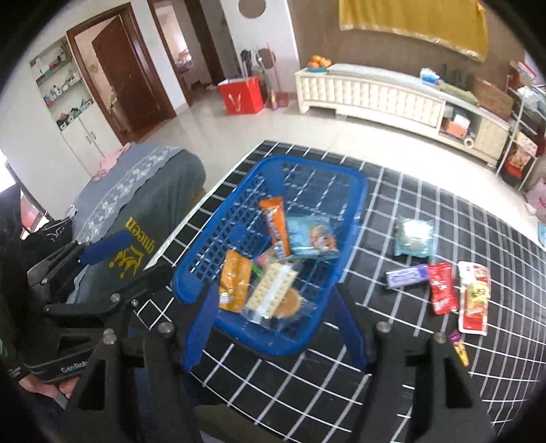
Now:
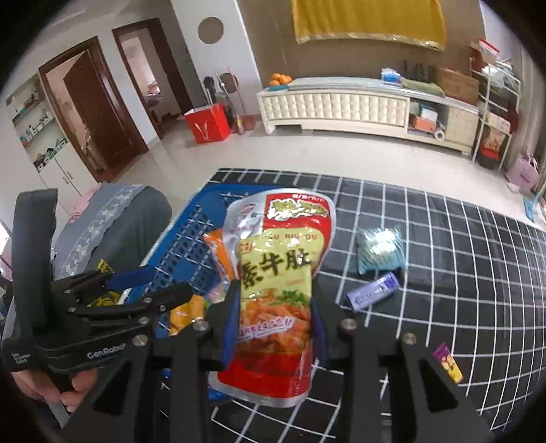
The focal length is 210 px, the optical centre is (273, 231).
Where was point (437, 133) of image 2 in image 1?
[467, 140]
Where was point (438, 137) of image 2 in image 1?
[467, 145]
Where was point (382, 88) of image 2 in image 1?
[420, 87]
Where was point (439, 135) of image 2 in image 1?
[468, 143]
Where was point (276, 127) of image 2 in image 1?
[311, 107]
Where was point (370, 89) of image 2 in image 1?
[408, 86]
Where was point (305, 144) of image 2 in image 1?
[338, 128]
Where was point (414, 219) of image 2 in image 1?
[443, 217]
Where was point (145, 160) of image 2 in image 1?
[172, 125]
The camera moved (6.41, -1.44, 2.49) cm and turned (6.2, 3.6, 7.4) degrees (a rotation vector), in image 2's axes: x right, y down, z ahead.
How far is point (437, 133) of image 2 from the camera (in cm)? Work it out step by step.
Match in image 1: (467, 140)
Lens distortion: too large to triangulate
Depth by eye: about 103.0 cm
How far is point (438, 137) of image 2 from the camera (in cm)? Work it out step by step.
Match in image 1: (467, 145)
Lens distortion: too large to triangulate
Depth by eye: about 105.5 cm
